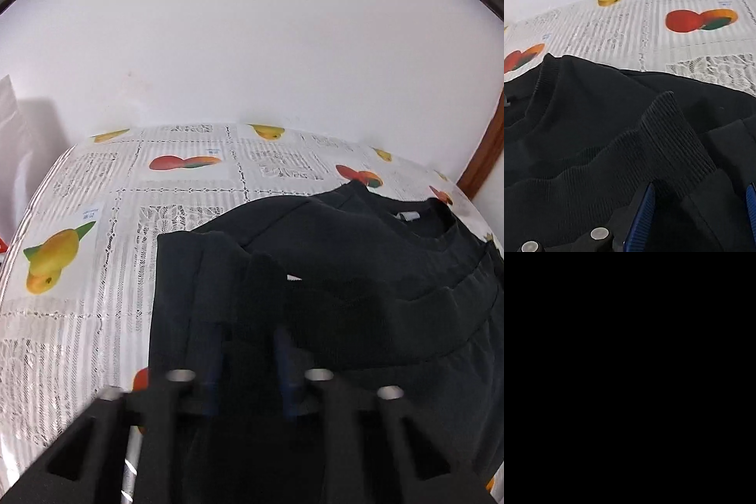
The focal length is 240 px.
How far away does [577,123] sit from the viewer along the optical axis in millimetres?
197

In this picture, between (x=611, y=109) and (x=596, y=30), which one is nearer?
(x=611, y=109)

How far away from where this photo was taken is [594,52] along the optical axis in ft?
0.86

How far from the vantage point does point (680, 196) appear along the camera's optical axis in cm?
12.7

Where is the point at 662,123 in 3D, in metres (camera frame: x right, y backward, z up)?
(0.019, -0.141, 0.002)

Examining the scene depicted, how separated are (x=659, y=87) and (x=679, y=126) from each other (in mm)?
68

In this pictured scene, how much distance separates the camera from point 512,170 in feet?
0.63

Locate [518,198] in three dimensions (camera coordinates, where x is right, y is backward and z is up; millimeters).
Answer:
(-89, -168, -53)

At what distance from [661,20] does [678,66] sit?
8.9 centimetres

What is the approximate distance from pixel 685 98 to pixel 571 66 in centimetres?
10.6

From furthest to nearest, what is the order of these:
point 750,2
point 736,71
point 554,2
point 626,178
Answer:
point 554,2 → point 750,2 → point 736,71 → point 626,178

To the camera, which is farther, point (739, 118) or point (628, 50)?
point (628, 50)

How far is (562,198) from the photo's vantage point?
0.523 feet

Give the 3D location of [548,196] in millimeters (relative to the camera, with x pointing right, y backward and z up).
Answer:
(-61, -163, -48)

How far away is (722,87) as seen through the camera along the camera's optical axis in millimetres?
178

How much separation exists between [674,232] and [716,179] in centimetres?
3.8

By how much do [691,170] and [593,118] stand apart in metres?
0.10

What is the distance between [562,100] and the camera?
0.21m

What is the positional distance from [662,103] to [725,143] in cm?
4.6

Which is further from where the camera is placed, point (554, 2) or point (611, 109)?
point (554, 2)

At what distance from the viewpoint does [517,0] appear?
0.37 m

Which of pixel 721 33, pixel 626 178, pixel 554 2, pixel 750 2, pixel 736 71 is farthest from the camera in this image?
pixel 554 2

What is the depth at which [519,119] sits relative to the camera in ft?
0.74
